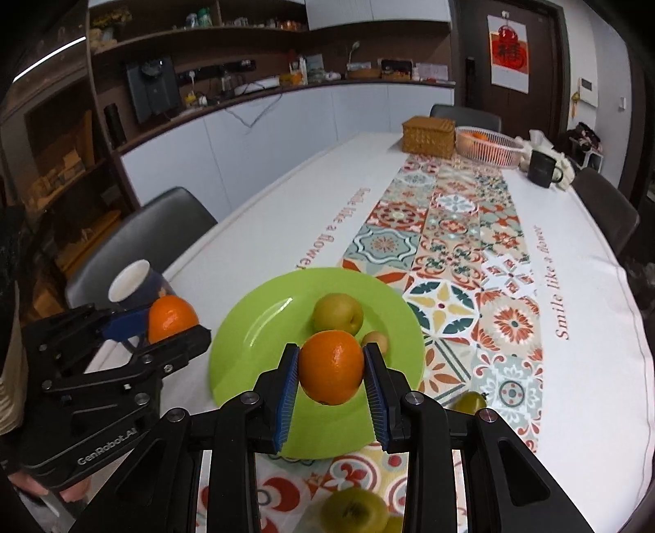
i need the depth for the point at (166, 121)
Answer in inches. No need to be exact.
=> 36 in
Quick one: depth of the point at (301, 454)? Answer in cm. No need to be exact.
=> 17 cm
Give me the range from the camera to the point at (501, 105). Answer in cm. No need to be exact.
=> 131 cm
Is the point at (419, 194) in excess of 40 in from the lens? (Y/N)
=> N
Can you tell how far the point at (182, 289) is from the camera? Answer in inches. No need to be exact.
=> 14 in
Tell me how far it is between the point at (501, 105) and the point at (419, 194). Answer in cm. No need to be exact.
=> 193 cm
